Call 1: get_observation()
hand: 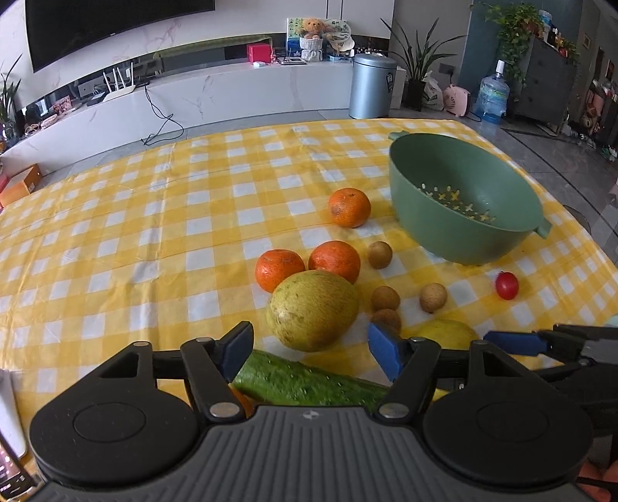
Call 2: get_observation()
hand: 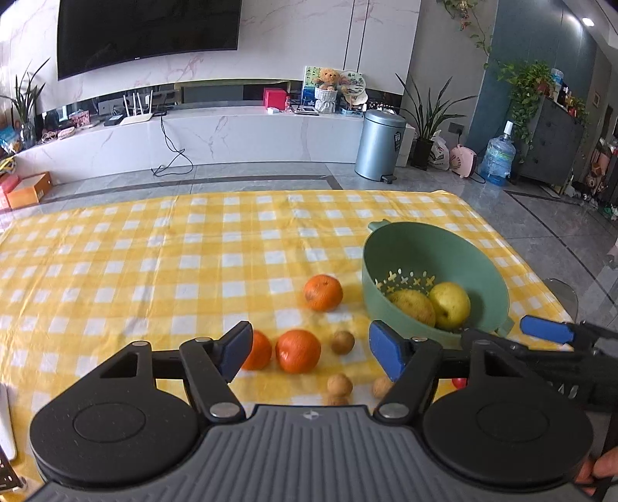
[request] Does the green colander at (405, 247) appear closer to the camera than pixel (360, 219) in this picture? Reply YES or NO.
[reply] YES
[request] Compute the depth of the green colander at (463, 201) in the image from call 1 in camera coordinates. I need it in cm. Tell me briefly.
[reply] 36.6 cm or so.
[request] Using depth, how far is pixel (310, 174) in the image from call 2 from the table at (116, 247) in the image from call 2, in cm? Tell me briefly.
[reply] Straight line: 132.6 cm.
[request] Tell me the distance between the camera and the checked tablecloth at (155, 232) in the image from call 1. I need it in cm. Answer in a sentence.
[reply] The camera is 30.8 cm from the checked tablecloth at (155, 232) in the image from call 1.
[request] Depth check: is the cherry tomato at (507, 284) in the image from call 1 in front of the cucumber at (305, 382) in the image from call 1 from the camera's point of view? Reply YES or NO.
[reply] NO
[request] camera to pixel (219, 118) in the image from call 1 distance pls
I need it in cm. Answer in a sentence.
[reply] That's 146.1 cm.
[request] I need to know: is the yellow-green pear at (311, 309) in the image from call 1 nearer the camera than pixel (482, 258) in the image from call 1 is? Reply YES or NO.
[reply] YES
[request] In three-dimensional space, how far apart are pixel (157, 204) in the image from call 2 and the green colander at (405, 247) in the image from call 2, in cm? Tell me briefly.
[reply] Just about 44.8 cm.
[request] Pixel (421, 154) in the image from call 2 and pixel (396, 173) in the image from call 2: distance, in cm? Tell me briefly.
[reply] approx 32.9 cm
